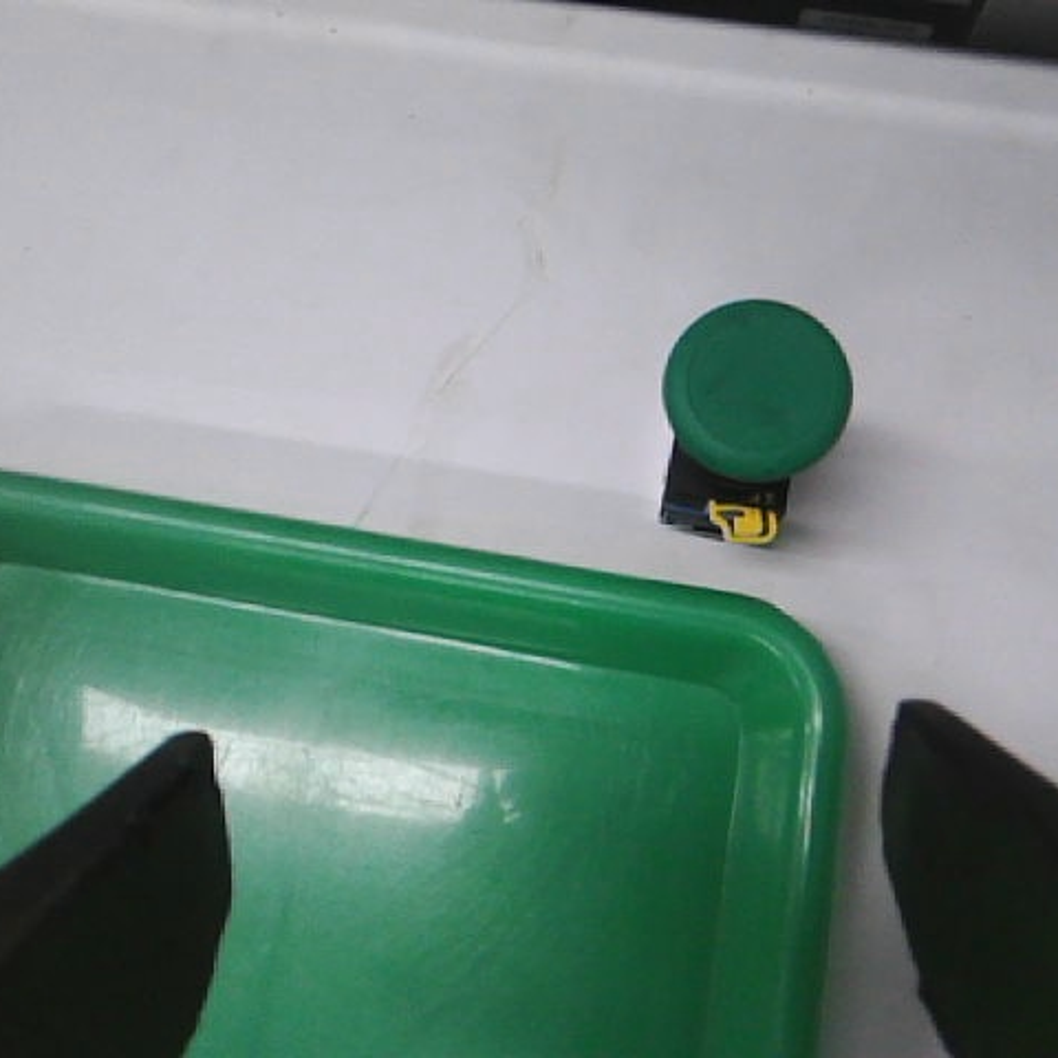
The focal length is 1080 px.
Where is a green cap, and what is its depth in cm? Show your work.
Pixel: (757, 386)
Edge pixels: (675, 430), (839, 348)
Span in pixels = √((839 - 675)² + (430 - 348)²) = 183 px
Physical span ≈ 3.8 cm
Depth = focal length · physical span / span in pixels = 1080 · 3.8 / 183 = 22.4 cm
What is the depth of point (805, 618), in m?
0.289
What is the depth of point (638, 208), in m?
0.324
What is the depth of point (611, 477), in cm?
30.1
